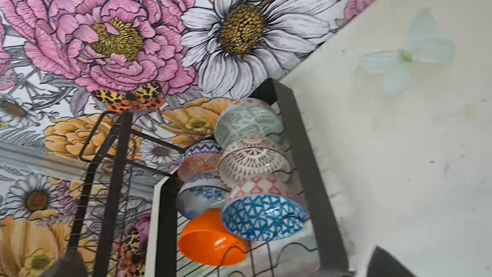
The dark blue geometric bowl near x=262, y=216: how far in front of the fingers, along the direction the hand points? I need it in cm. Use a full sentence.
To be level with the dark blue geometric bowl near x=262, y=216, the gripper must still advance 23.9 centimetres.
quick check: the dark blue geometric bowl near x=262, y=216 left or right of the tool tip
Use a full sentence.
The dark blue geometric bowl near x=262, y=216 is positioned to the gripper's right.
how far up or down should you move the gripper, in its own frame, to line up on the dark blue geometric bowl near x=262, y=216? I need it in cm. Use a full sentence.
The up/down offset of the dark blue geometric bowl near x=262, y=216 from the tool axis, in gripper coordinates, is 24.1 centimetres down.
